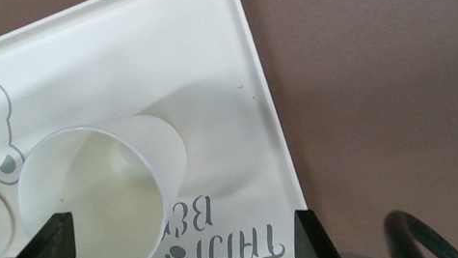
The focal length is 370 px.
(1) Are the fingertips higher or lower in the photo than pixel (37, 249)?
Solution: Higher.
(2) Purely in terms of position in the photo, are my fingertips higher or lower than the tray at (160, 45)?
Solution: Lower.
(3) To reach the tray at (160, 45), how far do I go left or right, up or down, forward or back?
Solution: Left by 2.0 cm / up by 7.3 cm / forward by 9.3 cm.
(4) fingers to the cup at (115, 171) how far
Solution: 11.1 cm.
